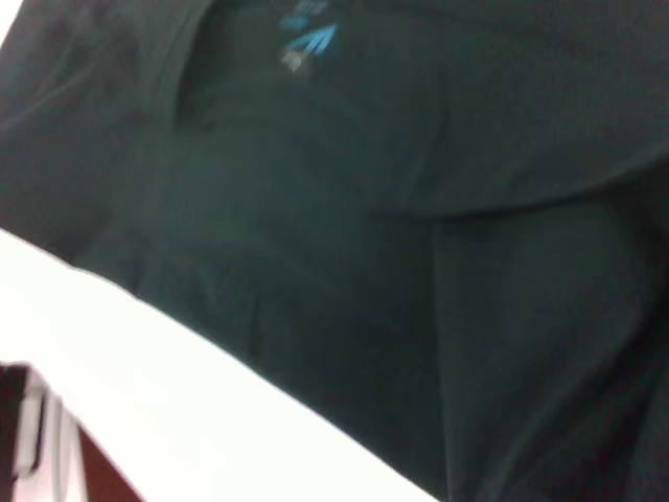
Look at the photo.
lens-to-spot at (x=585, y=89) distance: 262 mm.
